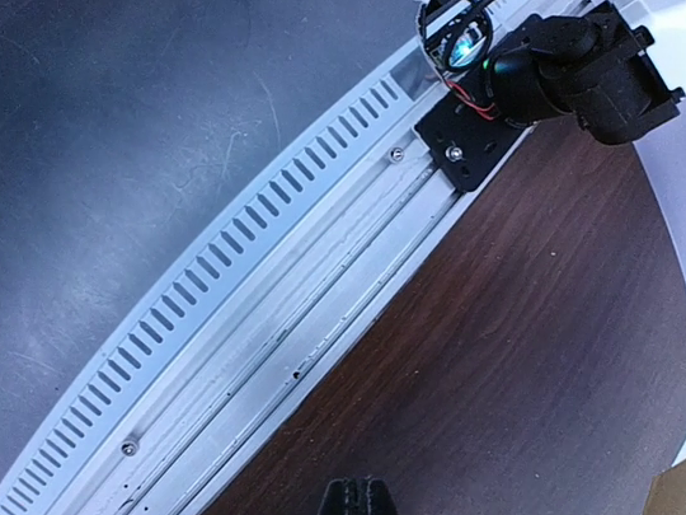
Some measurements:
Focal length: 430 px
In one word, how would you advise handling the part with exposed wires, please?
Carefully
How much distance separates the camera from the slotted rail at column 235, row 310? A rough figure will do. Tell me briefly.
About 27 cm from the camera.
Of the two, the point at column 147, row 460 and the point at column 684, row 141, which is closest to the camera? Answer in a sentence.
That's the point at column 147, row 460.
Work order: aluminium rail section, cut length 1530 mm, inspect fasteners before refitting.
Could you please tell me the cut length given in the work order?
1530 mm
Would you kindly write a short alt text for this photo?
Wrist-camera view of a workbench with mechanical hardware on it.
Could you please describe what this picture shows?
A pale strip with a row of slots and a metal rail run diagonally between a scuffed dark grey surface and a dark wood-grain surface, with a black mechanical device mounted near the top right.
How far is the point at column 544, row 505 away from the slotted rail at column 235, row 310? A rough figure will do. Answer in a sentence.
The distance is about 43 cm.
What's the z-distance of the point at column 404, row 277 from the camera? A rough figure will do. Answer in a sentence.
The camera is 31 cm from the point at column 404, row 277.
